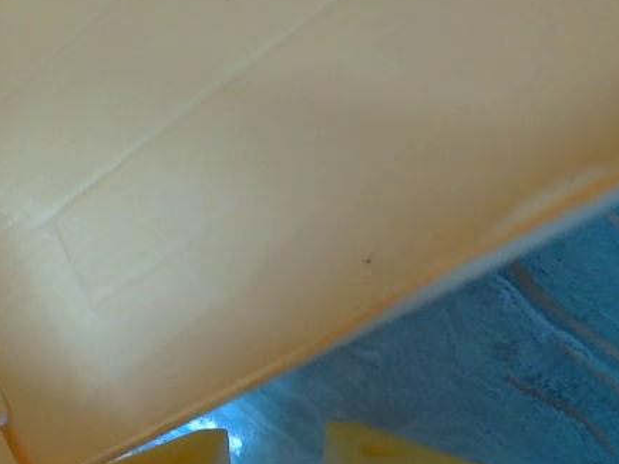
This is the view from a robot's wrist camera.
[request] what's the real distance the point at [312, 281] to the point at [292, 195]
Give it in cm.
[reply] 1.7
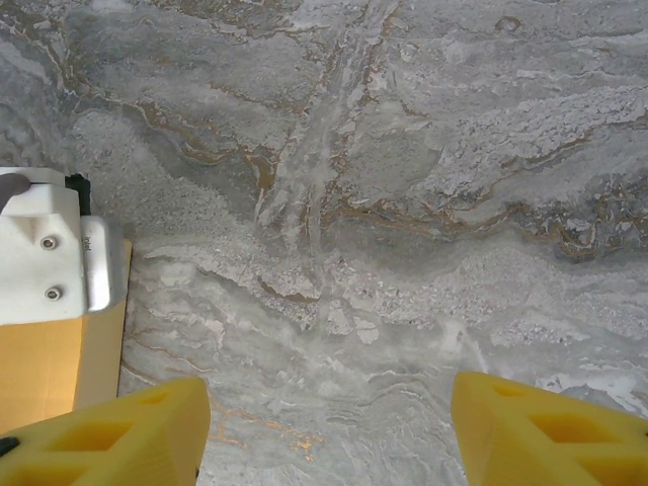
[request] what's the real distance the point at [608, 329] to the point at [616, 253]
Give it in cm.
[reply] 4.0
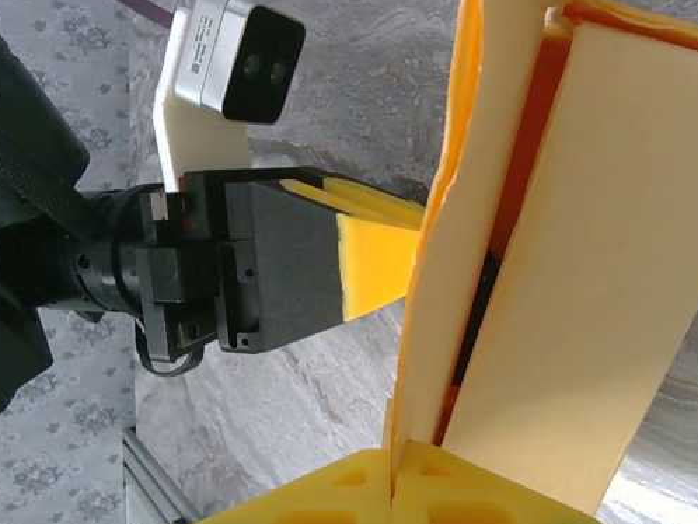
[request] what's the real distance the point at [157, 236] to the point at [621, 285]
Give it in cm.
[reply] 14.7
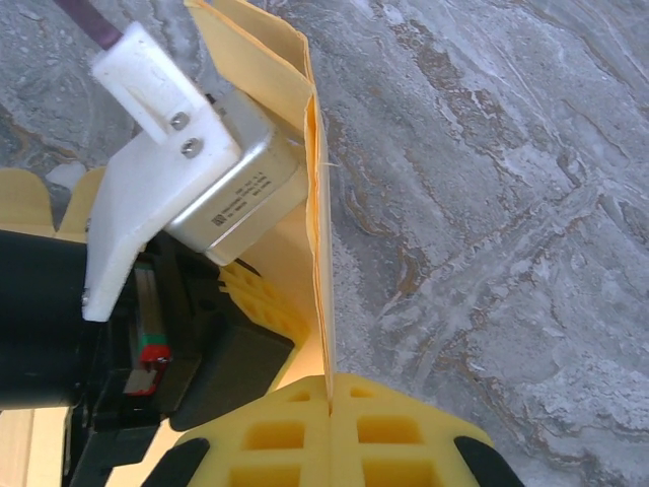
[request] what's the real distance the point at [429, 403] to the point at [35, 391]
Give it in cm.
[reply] 18.7
